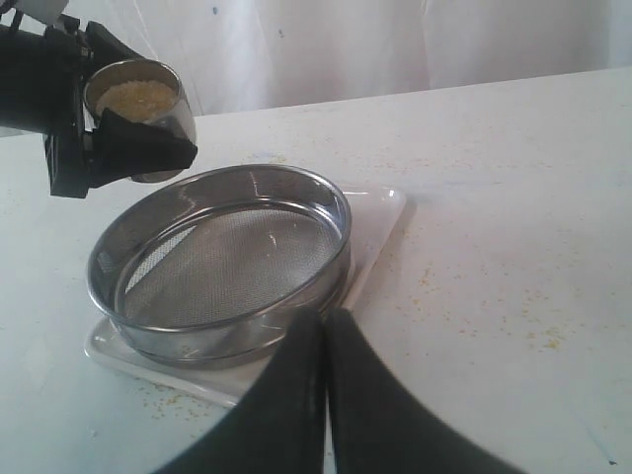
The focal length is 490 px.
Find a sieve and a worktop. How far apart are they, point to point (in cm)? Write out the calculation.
Sieve: at (222, 327), depth ≈ 30.0 cm
Worktop: at (513, 247), depth ≈ 38.6 cm
Offset in the image plane ≈ 21.7 cm
Depth offset = 38.6 - 30.0 = 8.6 cm
Total distance = √(offset in the image plane² + depth offset²) = √(21.7² + 8.6²) = 23.3 cm
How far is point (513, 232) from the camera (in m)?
0.400
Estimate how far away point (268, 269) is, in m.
0.413
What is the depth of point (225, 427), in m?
0.071
